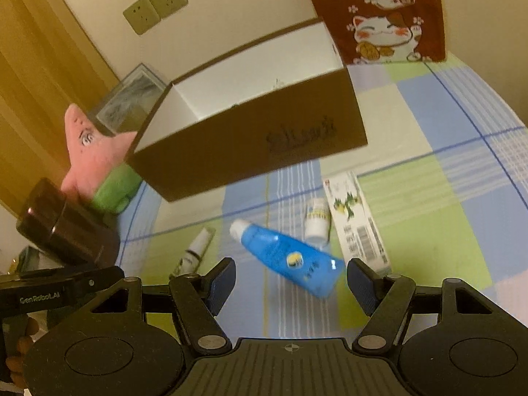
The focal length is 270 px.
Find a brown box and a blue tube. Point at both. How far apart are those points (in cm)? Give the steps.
Brown box: pixel (272, 104), depth ~ 29.6 cm
Blue tube: pixel (305, 265), depth ~ 27.4 cm
Offset across the image ~ 17.9 cm
Depth offset = 29.6 - 27.4 = 2.2 cm
Total distance = sqrt(offset across the image**2 + depth offset**2) = sqrt(17.9**2 + 2.2**2) = 18.0 cm
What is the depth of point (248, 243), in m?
0.30
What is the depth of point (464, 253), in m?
0.22
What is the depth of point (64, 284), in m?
0.15
